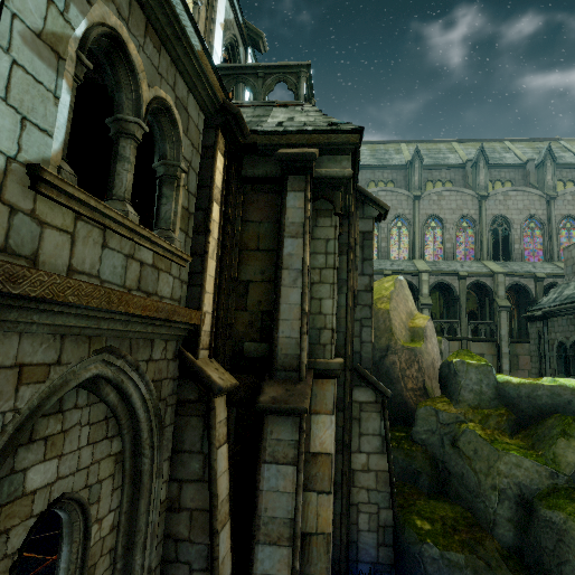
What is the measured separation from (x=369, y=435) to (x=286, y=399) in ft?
9.71

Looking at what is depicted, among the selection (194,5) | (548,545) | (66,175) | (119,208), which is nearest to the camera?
(66,175)

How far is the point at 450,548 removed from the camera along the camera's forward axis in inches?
245

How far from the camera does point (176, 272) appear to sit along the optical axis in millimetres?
5016

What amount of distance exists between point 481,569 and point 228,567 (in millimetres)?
4482

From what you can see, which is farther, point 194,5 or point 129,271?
point 194,5

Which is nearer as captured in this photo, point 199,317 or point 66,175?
point 66,175

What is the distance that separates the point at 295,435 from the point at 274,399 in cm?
63

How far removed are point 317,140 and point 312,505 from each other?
6383 millimetres

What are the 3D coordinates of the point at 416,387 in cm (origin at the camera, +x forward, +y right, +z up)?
(1023, 381, -294)

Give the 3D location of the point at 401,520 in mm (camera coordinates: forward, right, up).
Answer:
(6871, 2261, -4614)

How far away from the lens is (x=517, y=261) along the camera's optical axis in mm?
31207

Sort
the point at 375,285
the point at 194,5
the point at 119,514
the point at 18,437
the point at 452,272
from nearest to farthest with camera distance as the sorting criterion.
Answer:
the point at 18,437
the point at 119,514
the point at 194,5
the point at 375,285
the point at 452,272

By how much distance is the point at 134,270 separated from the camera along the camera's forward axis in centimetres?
407

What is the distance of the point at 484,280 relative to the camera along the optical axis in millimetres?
28745

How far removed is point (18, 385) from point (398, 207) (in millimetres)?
34558

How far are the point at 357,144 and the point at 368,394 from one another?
5086 mm

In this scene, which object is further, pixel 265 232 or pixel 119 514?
pixel 265 232

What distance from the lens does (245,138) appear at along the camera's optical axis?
6.33 metres

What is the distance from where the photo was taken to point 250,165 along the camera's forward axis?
274 inches

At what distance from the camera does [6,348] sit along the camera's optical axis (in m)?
2.59

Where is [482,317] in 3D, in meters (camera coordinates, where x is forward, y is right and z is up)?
(30.58, 17.34, -2.63)

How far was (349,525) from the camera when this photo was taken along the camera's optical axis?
7258 mm
